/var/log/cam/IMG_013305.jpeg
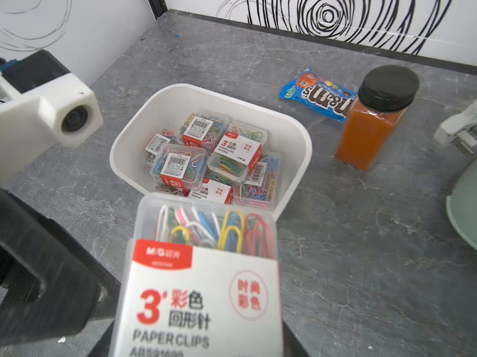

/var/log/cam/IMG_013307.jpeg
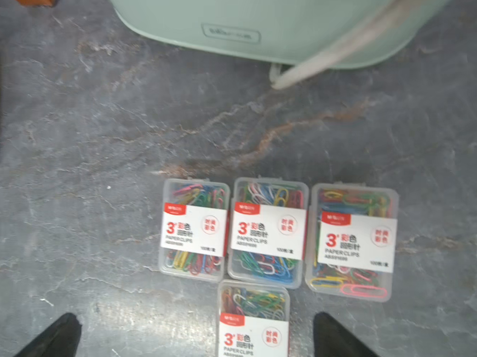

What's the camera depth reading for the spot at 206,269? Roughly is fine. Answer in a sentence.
The camera is 18 cm from the spot at 206,269.
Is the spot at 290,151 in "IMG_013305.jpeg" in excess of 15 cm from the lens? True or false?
True
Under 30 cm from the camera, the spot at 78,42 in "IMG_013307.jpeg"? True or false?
True
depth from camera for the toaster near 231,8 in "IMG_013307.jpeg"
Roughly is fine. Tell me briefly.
Depth: 14 cm.
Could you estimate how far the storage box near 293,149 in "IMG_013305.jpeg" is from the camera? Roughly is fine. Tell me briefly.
About 30 cm from the camera.
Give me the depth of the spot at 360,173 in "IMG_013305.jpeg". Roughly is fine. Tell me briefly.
Roughly 32 cm from the viewpoint.
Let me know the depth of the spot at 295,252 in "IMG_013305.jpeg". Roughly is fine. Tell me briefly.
Roughly 29 cm.
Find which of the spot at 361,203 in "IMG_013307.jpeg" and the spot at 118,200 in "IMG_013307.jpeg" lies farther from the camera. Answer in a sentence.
It would be the spot at 118,200 in "IMG_013307.jpeg".
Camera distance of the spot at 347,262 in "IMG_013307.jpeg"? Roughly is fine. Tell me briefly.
About 17 cm from the camera.
